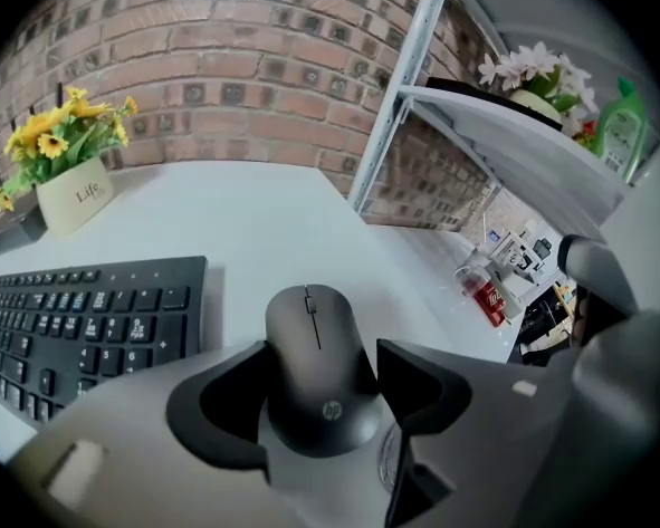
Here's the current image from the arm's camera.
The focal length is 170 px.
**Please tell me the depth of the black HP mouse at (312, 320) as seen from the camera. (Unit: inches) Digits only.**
4.3

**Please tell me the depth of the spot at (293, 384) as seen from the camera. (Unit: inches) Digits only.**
3.5

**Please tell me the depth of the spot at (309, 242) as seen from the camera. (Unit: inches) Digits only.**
7.6

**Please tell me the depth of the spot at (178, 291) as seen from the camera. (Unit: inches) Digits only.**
3.1

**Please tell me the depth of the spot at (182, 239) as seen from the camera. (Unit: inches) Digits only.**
5.5

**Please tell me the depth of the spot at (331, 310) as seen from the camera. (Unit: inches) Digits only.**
4.5

